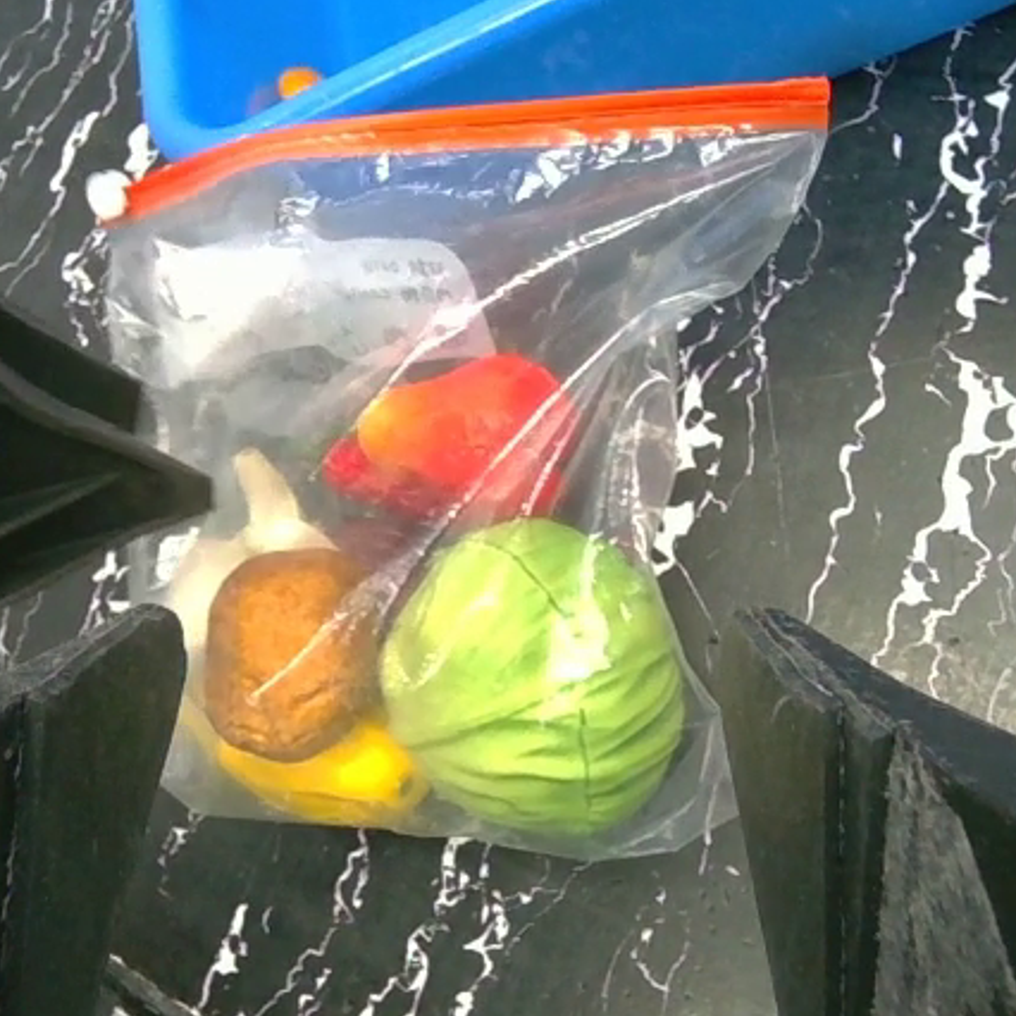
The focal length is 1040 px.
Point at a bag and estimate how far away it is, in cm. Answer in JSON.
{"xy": [409, 282], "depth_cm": 32.0}
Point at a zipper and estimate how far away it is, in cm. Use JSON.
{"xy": [752, 108], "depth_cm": 28.0}
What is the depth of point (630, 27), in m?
0.35
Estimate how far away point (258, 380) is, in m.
0.34
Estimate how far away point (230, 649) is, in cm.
32.0
